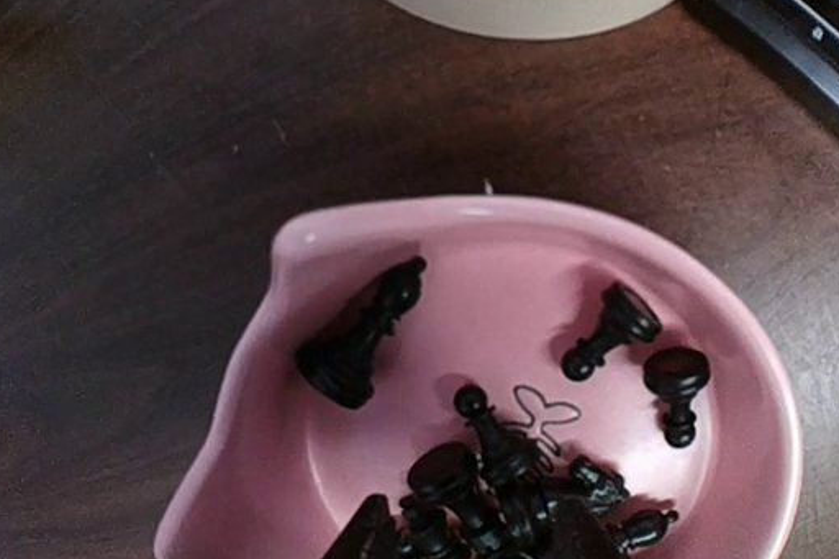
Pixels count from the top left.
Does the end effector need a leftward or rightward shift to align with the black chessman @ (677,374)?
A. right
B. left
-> A.
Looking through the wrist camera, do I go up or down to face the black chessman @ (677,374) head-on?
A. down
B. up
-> B.
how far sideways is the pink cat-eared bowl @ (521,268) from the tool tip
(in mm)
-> Right by 11 millimetres.
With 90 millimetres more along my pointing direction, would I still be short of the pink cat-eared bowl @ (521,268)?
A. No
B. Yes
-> A.
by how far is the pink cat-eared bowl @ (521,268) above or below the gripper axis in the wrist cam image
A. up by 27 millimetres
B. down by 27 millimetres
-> A.
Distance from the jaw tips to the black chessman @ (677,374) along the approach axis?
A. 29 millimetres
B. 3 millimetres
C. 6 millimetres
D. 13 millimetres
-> A.
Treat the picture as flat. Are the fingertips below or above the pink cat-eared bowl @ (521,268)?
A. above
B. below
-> B.
